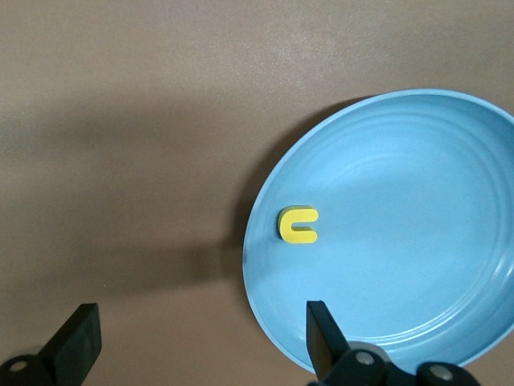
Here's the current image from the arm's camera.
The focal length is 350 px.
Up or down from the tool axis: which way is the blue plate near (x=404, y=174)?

Move up.

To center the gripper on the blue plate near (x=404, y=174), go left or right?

It's right for the blue plate near (x=404, y=174).

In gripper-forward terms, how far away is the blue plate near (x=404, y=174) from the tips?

Around 65 millimeters forward.

